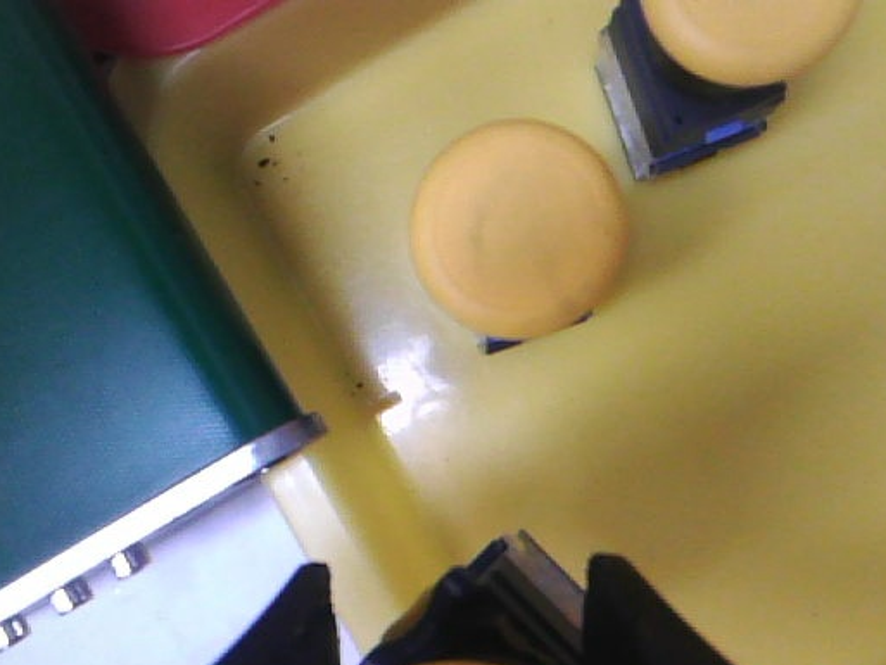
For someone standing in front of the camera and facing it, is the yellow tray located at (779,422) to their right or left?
left
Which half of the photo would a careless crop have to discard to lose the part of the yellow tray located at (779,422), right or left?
right
